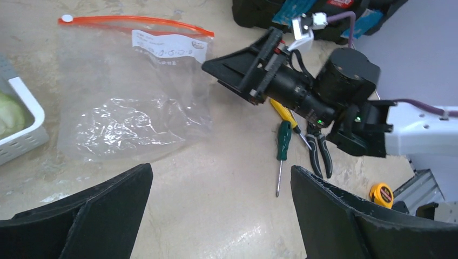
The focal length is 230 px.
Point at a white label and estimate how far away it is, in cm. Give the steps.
Position in the image: (174, 45)
Edges: (132, 41), (206, 50)
Size in the image = sqrt((206 - 132)^2 + (50 - 41)^2) = 75 px
Physical size: about 12.9 cm
Distance = focal length * physical size / size in the image = 230 * 12.9 / 75 = 39.6 cm
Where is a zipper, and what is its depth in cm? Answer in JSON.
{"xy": [93, 21], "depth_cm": 40.7}
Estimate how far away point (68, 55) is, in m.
0.375
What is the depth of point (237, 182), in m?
0.436
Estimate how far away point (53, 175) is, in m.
0.321
